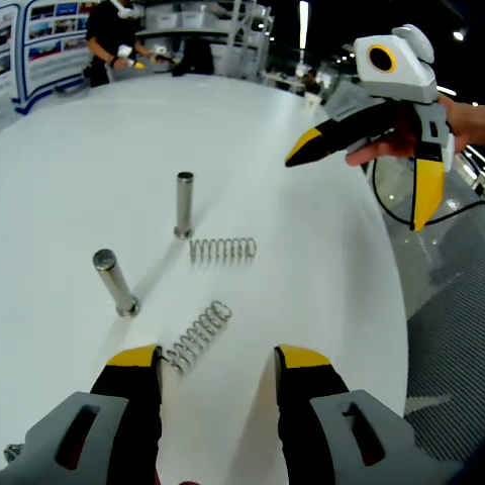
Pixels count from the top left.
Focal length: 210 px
Query: need width of the spring @ 192,344
I need it in centimetres.
Result: roughly 1.6 centimetres
Query: The spring @ 192,344 and the metal pin @ 183,231: which is further from the camera?
Result: the metal pin
